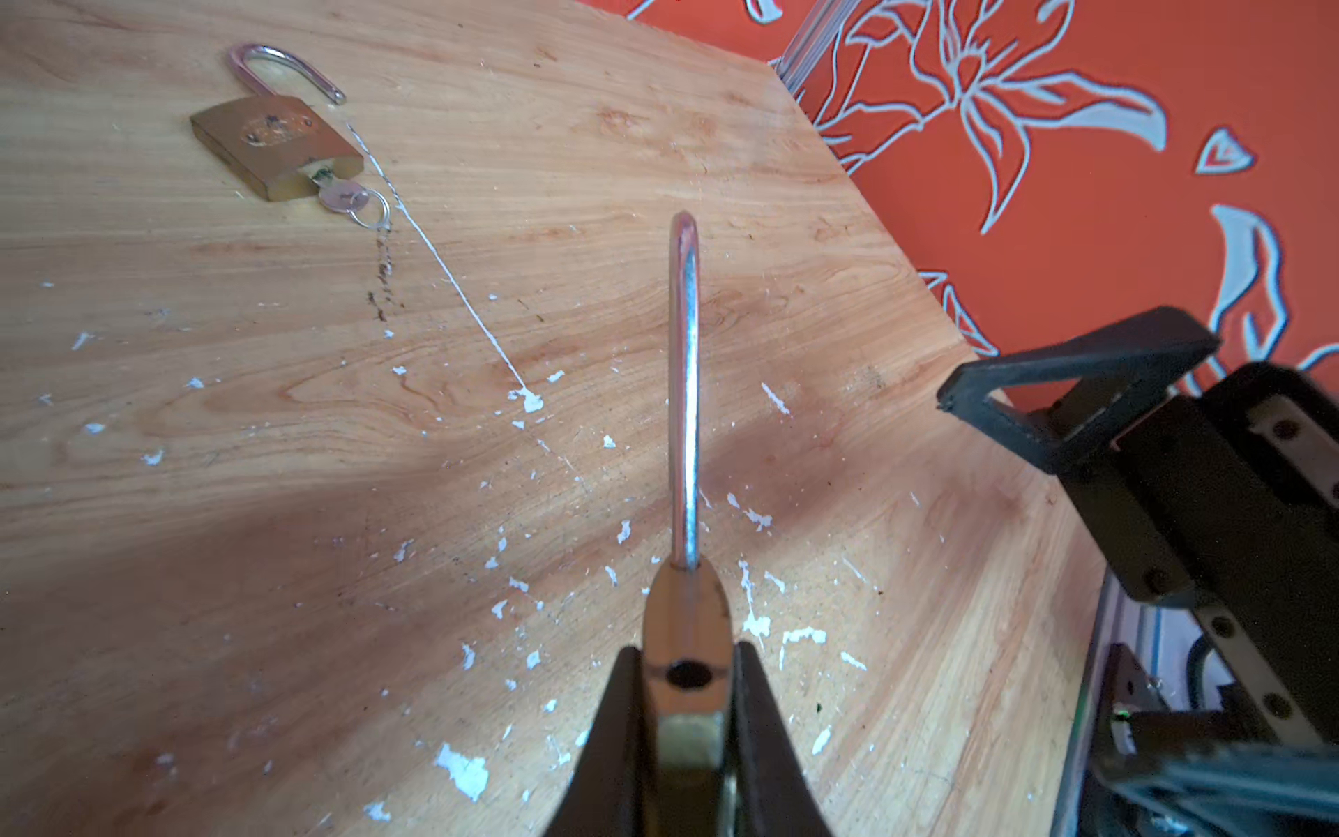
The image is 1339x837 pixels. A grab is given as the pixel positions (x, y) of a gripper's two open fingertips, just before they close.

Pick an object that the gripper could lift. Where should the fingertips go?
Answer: [[191, 193], [370, 139]]

